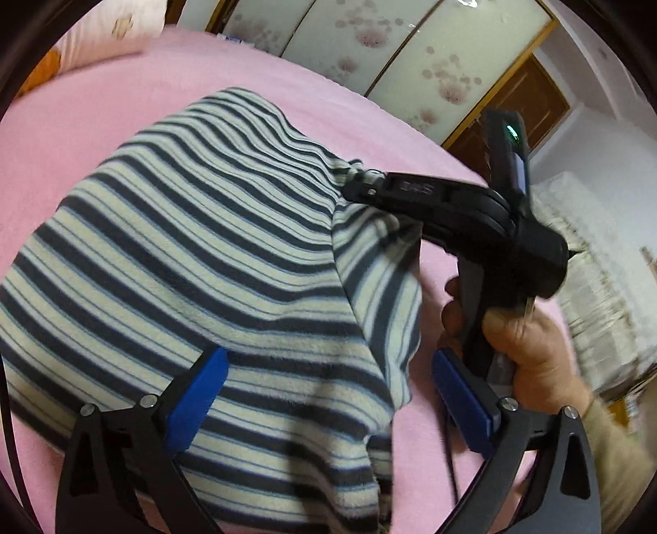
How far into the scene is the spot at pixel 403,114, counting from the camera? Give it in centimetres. 150.1 centimetres
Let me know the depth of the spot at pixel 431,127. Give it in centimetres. 153.6 centimetres
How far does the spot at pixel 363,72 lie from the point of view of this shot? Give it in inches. 51.1 inches
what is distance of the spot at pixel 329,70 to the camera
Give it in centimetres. 131.8 centimetres
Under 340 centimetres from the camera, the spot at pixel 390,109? yes
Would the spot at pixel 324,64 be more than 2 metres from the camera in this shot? no
